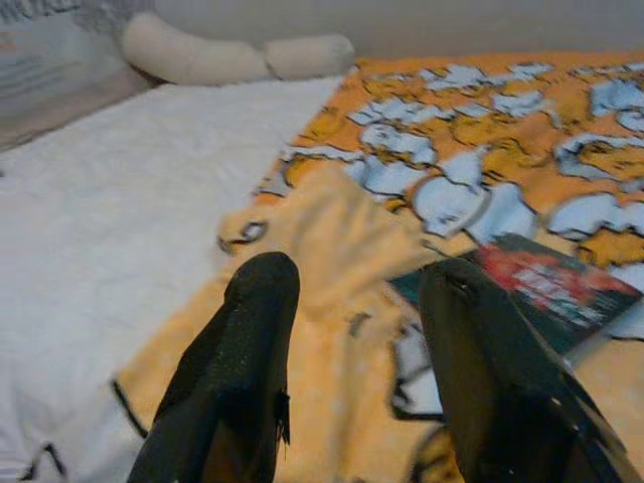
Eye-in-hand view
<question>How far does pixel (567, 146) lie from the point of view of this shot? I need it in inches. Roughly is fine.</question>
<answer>25 inches</answer>
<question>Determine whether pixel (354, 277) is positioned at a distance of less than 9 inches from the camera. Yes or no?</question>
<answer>No</answer>
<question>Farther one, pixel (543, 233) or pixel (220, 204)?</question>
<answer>Pixel (220, 204)</answer>
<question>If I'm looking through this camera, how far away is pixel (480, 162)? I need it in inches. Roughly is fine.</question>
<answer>24 inches</answer>
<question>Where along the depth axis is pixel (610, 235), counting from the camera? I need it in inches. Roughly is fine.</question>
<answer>17 inches</answer>
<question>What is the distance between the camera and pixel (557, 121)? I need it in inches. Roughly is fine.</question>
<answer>28 inches</answer>
